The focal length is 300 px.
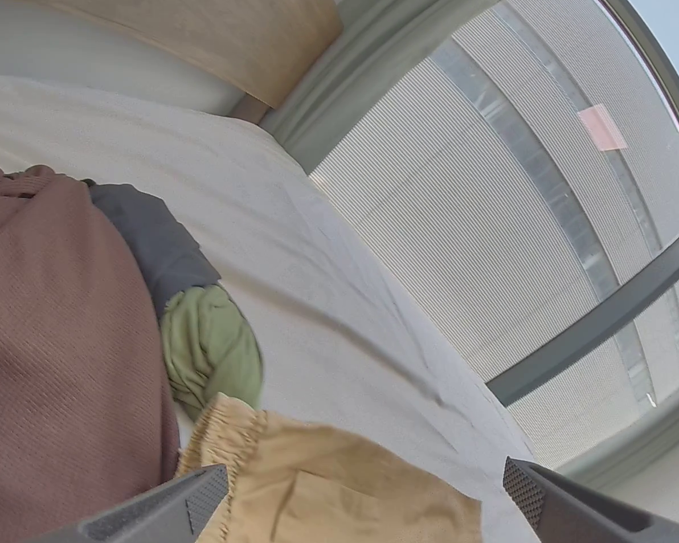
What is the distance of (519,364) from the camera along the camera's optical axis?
1257mm

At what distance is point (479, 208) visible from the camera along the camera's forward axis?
1.120 m

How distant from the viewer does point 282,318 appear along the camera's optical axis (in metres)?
0.381

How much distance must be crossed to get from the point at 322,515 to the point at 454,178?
1181 millimetres

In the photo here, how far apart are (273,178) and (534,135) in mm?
1031

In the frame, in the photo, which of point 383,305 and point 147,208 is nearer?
point 147,208

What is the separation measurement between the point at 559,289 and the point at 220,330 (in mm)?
1432

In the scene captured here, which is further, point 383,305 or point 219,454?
point 383,305

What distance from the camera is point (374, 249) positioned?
123.1cm

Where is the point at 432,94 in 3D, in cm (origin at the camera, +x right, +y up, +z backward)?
(34.6, 69.8, -104.5)

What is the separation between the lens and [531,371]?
1.186m

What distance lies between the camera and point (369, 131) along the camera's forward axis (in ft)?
3.650

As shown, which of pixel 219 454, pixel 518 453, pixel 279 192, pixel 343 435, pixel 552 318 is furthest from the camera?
pixel 552 318

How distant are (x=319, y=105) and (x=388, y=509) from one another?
1137 millimetres

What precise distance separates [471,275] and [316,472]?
116.9 cm

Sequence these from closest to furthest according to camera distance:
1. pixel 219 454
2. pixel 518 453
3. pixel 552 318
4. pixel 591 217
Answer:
pixel 219 454
pixel 518 453
pixel 591 217
pixel 552 318

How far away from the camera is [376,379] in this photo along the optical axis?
45.4 centimetres

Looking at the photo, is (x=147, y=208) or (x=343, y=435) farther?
(x=147, y=208)

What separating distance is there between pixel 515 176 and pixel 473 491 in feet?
3.701

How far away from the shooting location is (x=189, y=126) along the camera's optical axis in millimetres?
567

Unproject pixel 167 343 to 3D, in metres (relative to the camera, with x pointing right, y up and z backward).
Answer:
(-0.131, -0.050, -0.202)

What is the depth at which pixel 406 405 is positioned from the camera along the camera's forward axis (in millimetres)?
465

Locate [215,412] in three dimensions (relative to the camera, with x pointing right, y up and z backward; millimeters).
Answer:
(-69, -75, -144)
